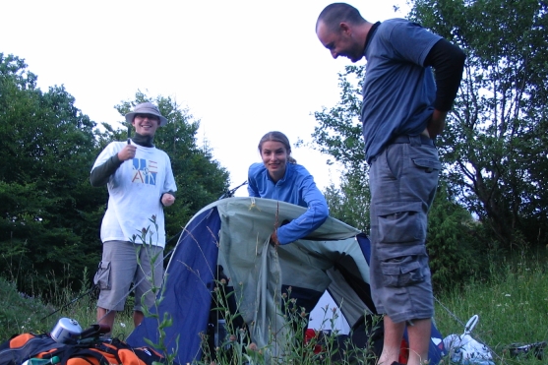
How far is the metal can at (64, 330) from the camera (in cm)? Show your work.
Edge pixels: (50, 331), (82, 331)
Physical size ≈ 16.2 cm
Apparent size = 82 - 50 = 32 px
Focal length ≈ 550 px
Distance from the camera = focal length × physical size / apparent size = 550 × 16.2 / 32 = 278.4 cm
